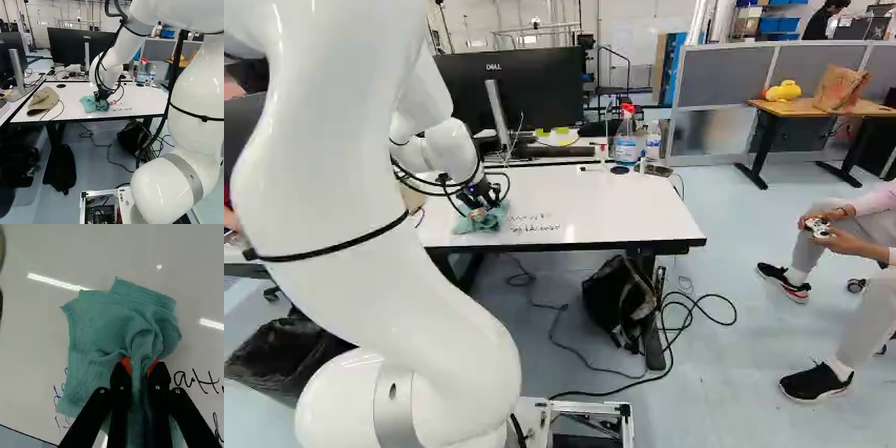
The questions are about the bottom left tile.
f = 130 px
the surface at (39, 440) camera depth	21.2cm.
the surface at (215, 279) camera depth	20.1cm.
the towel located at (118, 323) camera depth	17.7cm.
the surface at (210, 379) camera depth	17.4cm.
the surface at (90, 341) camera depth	19.2cm.
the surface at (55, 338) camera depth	23.8cm.
